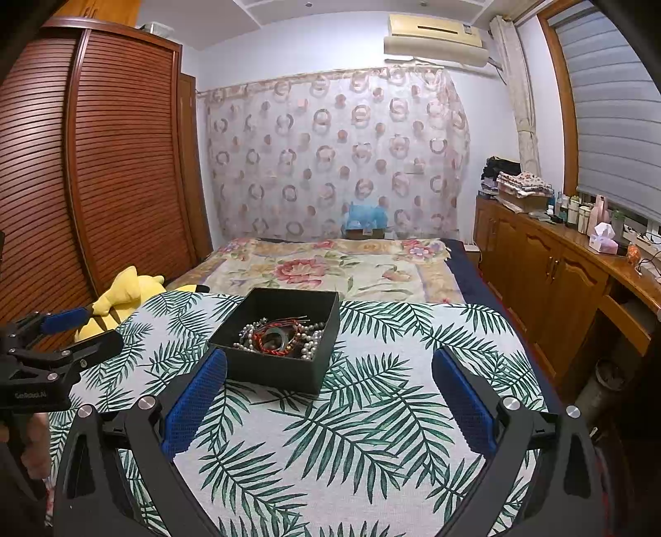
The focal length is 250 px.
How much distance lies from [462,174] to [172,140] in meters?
2.147

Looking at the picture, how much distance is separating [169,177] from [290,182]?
1.133 meters

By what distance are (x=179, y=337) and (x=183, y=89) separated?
2346 millimetres

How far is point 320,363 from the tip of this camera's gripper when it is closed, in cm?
13.7

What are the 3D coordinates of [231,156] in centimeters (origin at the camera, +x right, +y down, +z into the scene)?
(-88.3, -110.9, 200.5)

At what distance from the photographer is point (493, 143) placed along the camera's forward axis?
5.270ft

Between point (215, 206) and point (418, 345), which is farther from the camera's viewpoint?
point (215, 206)

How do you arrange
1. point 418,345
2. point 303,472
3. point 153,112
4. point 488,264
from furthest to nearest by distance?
point 488,264 > point 153,112 > point 418,345 > point 303,472

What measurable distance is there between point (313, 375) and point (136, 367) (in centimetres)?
28.2

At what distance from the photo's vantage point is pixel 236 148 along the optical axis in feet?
6.453

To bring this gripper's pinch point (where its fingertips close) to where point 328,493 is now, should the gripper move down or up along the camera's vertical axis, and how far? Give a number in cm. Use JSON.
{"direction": "down", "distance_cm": 14.2}

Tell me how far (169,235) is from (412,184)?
1811mm

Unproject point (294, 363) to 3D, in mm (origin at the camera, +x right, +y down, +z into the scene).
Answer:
(-33, 82, 234)

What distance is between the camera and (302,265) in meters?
1.298

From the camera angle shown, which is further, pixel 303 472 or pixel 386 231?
pixel 386 231

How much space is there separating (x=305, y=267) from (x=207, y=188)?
1.614m

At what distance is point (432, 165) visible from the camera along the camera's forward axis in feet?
5.938

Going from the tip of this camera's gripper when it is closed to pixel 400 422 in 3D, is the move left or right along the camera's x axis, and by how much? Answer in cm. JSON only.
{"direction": "right", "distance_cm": 6.9}

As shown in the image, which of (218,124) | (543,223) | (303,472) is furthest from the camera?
(218,124)

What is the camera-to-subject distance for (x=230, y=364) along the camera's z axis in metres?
0.263

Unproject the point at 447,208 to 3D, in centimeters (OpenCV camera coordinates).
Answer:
(99.5, -59.1, 193.2)

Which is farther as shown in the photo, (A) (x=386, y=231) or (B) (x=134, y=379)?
(A) (x=386, y=231)

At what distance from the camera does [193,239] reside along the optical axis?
137.6 centimetres

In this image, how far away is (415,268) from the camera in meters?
1.169

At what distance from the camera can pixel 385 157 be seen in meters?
1.881

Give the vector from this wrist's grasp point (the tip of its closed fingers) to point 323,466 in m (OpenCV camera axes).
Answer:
(-0.006, 0.129, 0.051)

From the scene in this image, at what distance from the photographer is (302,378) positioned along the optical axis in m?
0.244
